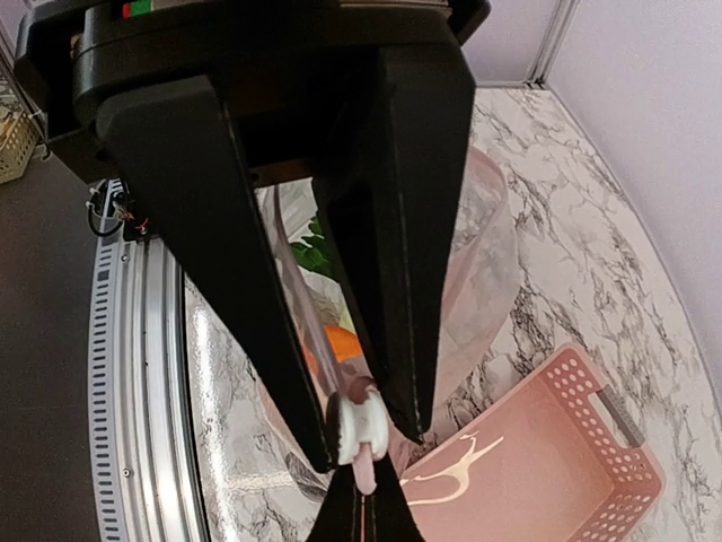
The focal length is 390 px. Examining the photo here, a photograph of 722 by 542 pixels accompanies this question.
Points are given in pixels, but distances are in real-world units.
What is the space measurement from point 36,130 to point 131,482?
0.670m

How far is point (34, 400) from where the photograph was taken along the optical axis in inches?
14.35

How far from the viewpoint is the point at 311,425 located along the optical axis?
69 millimetres

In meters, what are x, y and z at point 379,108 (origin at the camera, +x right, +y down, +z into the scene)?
(0.005, -0.027, 0.063)

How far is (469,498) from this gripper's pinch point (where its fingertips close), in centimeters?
33.5

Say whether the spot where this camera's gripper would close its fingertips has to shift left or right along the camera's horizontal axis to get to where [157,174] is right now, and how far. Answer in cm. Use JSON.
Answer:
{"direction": "left", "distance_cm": 2.9}

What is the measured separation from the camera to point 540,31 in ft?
2.067

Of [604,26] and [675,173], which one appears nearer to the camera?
[675,173]

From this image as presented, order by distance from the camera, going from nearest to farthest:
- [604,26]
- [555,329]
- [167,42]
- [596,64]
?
1. [167,42]
2. [555,329]
3. [604,26]
4. [596,64]

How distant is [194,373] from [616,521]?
491 mm

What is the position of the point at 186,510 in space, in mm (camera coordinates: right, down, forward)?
(-172, 252, 327)

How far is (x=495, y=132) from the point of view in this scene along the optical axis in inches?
23.73

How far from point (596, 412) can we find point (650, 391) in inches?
5.97

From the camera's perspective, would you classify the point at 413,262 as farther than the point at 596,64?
No

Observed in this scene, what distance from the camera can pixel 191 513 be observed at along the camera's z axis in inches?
12.83

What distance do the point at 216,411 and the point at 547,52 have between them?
86.8 cm

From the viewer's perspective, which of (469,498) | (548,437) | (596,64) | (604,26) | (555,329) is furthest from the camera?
(596,64)

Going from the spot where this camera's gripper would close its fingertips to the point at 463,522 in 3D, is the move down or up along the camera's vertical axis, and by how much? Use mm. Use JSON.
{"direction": "down", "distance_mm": 209}

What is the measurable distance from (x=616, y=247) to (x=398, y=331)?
1.917 feet

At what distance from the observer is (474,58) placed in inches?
26.48

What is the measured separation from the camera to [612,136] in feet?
1.895

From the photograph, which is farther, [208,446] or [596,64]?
[596,64]

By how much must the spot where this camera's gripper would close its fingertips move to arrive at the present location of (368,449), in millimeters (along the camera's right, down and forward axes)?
(2, -14, -19)

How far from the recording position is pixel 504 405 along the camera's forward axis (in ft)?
1.287

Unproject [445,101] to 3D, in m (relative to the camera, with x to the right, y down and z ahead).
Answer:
(0.016, -0.029, 0.063)

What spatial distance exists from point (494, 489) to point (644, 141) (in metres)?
0.586

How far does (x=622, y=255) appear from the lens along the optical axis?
49.6 centimetres
